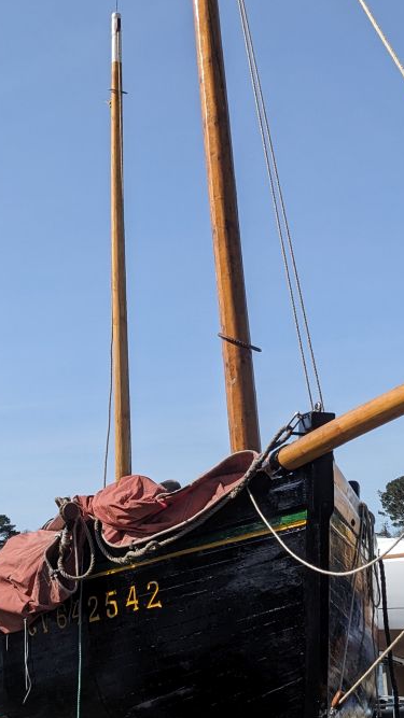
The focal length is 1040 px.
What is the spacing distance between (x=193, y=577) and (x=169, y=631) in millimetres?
397

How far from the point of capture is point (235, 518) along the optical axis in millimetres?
6302

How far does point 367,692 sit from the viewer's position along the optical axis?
809 centimetres

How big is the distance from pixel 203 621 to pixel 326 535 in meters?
0.95

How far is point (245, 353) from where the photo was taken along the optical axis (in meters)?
8.61

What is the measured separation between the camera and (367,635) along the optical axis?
812 centimetres

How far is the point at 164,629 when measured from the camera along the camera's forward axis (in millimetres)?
6482

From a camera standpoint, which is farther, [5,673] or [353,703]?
[5,673]

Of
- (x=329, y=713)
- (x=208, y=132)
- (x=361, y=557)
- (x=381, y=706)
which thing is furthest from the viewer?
(x=381, y=706)

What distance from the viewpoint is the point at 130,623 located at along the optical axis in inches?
263

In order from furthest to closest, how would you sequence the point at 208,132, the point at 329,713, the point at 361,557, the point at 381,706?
1. the point at 381,706
2. the point at 208,132
3. the point at 361,557
4. the point at 329,713

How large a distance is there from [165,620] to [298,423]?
153cm

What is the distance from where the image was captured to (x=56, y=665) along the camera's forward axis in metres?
7.49

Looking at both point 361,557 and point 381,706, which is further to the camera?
point 381,706

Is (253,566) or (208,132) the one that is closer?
(253,566)

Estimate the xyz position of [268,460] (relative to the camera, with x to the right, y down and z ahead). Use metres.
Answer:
(0.39, 0.60, 6.17)

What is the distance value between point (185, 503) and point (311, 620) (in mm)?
1081

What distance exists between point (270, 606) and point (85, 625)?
1.58m

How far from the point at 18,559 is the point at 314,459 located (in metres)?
2.93

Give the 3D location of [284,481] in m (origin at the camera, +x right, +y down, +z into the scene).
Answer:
(0.49, 0.73, 6.15)

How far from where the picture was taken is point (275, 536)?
607 cm

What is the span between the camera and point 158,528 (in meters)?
6.53

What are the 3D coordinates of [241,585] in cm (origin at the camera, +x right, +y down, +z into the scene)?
(24, 136, 622)
